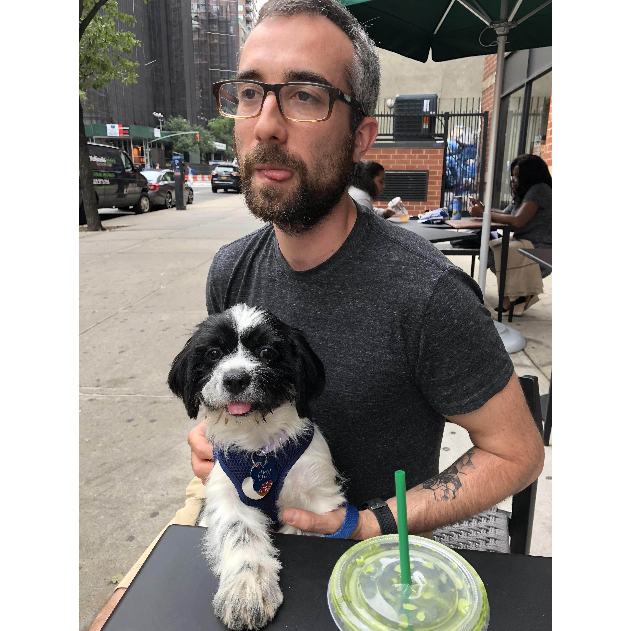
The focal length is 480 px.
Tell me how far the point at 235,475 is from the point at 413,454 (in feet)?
2.27

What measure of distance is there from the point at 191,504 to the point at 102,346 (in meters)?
4.55

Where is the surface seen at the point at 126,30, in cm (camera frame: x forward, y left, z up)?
(1619, 644, 969)

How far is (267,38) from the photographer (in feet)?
5.47

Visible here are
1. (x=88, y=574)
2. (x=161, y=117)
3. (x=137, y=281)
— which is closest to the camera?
(x=88, y=574)

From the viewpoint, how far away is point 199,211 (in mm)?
22672

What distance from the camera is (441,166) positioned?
13.8 meters

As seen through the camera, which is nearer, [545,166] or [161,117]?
[545,166]

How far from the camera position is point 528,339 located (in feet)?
20.0

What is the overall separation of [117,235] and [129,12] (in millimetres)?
7379

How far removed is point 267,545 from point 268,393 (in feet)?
1.49

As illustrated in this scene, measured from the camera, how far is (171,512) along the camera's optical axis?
11.1ft

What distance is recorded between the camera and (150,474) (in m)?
3.80

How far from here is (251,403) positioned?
1.55 meters

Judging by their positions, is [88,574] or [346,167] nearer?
[346,167]

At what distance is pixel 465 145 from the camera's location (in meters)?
14.5

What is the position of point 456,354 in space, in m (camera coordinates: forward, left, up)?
(1.56, -0.46, -0.13)

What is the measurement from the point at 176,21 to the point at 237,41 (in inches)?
287

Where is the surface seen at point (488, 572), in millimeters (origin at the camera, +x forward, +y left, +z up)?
(1082, -394, -584)

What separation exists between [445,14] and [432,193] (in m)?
8.42

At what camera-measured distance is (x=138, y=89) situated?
130 ft

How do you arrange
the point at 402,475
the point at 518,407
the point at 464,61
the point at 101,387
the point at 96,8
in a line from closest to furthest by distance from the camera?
1. the point at 402,475
2. the point at 518,407
3. the point at 101,387
4. the point at 96,8
5. the point at 464,61

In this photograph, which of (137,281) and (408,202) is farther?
(408,202)
